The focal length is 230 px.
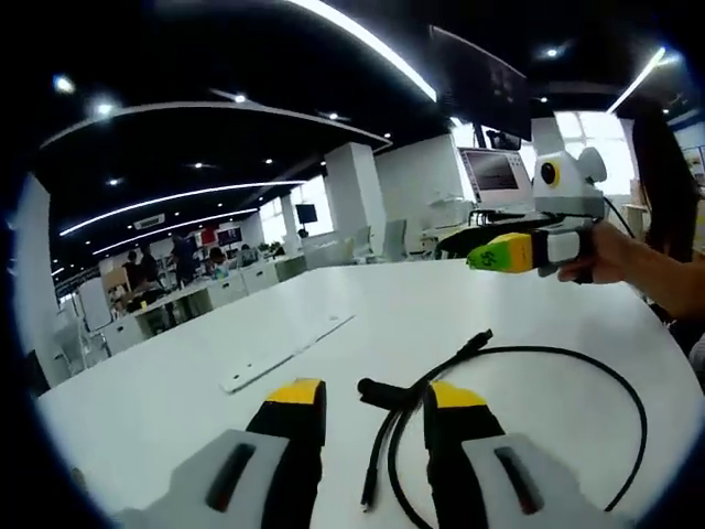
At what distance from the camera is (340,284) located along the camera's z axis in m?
0.75

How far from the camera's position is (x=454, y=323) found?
1.143 feet

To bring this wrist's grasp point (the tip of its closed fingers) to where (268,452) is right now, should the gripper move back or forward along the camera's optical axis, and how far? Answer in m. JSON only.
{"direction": "back", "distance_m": 0.075}

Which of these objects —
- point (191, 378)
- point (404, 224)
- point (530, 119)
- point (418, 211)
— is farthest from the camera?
point (418, 211)

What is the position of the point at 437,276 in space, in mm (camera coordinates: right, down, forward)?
(184, 12, 623)

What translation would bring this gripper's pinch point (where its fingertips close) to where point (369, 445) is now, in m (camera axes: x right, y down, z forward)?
(0.001, 0.101, 0.037)

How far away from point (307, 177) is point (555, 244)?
598.7 cm

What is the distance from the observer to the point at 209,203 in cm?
486.6

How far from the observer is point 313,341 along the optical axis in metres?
0.39

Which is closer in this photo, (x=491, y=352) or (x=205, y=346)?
(x=491, y=352)

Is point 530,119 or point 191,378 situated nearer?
point 191,378

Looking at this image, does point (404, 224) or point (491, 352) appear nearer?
point (491, 352)

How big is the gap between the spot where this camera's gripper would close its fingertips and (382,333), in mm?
254

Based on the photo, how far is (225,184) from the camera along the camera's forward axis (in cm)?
410.1

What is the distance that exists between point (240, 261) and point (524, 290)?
10.596 ft

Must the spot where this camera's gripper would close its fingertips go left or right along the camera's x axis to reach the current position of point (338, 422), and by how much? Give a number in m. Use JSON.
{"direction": "left", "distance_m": 0.029}

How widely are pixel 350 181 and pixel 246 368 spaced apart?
4174 mm

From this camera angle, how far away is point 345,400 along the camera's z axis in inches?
8.97

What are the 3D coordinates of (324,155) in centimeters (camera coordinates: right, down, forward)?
(-97.0, -241.3, 437.1)

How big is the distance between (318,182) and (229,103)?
12.527ft

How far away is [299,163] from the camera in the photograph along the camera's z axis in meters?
4.54

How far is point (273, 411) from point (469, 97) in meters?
0.87

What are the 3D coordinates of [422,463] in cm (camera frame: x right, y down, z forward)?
(4.0, 14.9, 13.2)

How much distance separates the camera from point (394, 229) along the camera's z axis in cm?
237.3

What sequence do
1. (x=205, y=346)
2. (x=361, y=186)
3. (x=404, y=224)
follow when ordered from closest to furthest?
(x=205, y=346), (x=404, y=224), (x=361, y=186)

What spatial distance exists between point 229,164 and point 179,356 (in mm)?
4423

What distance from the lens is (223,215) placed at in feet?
17.41
